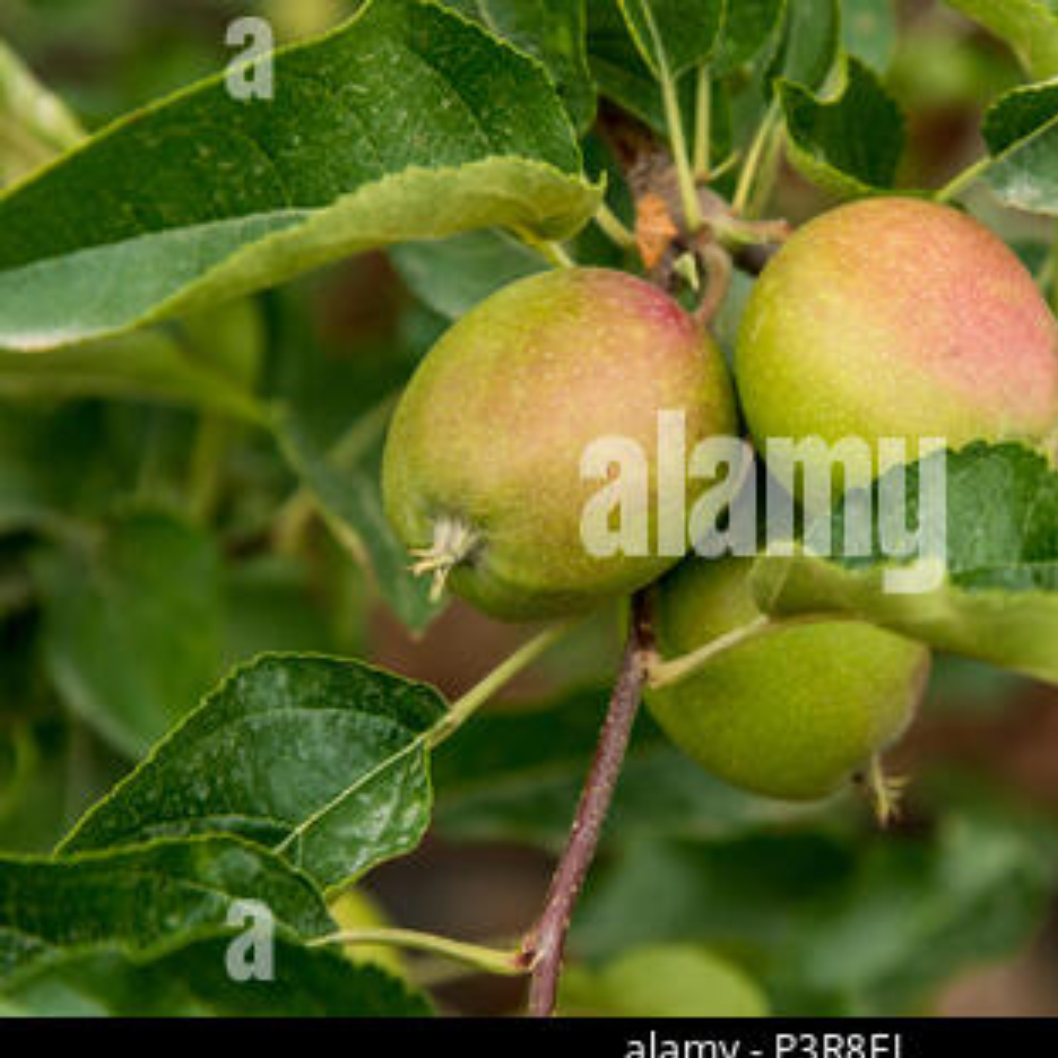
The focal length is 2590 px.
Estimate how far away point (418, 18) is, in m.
0.30
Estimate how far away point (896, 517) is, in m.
0.28
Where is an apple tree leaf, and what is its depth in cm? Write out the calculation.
Position in the image: (286, 768)
Edge pixels: (59, 846), (425, 744)
Apparent size = sqrt((425 - 59)**2 + (846 - 744)**2) = 380 px
Actual size ~ 4.7 cm
Distance = focal length * actual size / apparent size = 2590 * 4.7 / 380 = 32.0 cm
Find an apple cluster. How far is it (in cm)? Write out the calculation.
Position in the image: (791, 374)
Edge pixels: (425, 564), (1056, 334)
Apparent size = sqrt((1056 - 425)**2 + (564 - 334)**2) = 672 px
Actual size ~ 8.0 cm
Distance = focal length * actual size / apparent size = 2590 * 8.0 / 672 = 30.8 cm
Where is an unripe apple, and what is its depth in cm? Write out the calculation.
Position in the image: (540, 439)
Edge pixels: (449, 581), (656, 289)
Apparent size = sqrt((656 - 449)**2 + (581 - 289)**2) = 358 px
Actual size ~ 4.2 cm
Distance = focal length * actual size / apparent size = 2590 * 4.2 / 358 = 30.4 cm
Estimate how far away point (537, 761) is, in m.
0.45
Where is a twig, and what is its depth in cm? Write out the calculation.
Position in the image: (588, 815)
Edge pixels: (530, 1012), (649, 595)
Apparent size = sqrt((649 - 530)**2 + (1012 - 595)**2) = 434 px
Actual size ~ 5.1 cm
Distance = focal length * actual size / apparent size = 2590 * 5.1 / 434 = 30.4 cm
